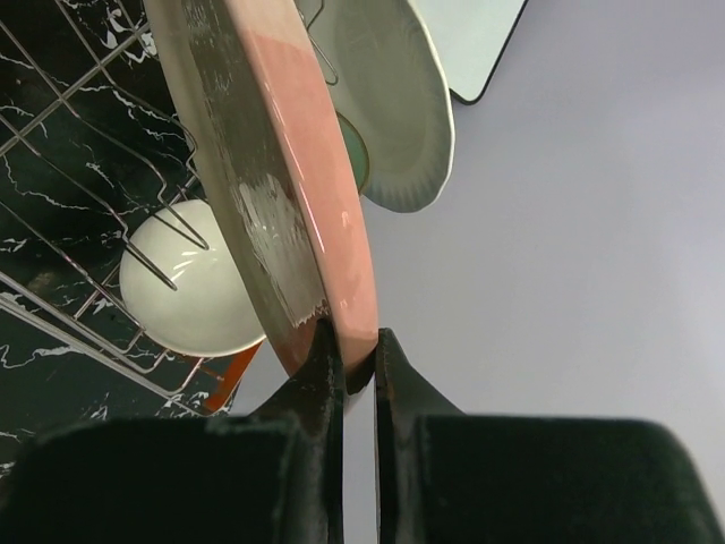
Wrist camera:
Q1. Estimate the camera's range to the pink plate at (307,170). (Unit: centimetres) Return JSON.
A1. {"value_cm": 8.8}

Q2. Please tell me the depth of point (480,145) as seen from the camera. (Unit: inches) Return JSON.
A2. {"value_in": 21.5}

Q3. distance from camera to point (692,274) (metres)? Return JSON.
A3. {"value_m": 0.468}

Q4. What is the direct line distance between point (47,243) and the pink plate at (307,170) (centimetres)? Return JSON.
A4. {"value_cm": 27.2}

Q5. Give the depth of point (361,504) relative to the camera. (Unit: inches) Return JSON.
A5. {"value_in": 21.4}

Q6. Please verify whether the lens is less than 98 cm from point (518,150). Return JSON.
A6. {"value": true}

